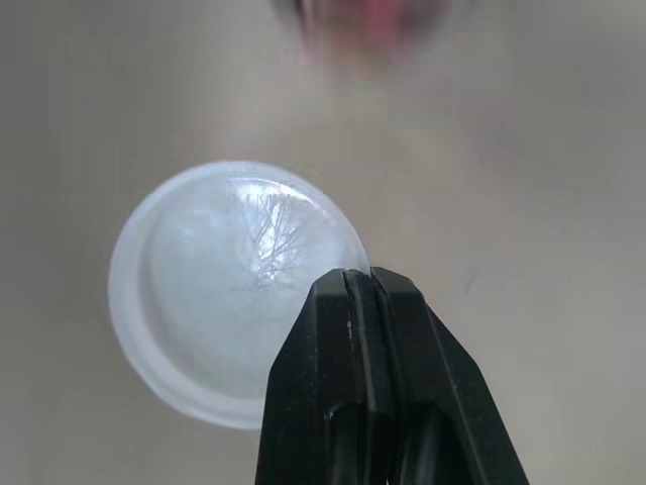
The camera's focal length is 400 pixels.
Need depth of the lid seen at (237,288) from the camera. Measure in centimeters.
around 10.6 cm
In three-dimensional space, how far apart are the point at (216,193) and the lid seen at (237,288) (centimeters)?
around 2.6 cm
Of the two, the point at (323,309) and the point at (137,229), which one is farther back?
the point at (137,229)
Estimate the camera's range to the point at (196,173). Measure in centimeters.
around 10.7 cm
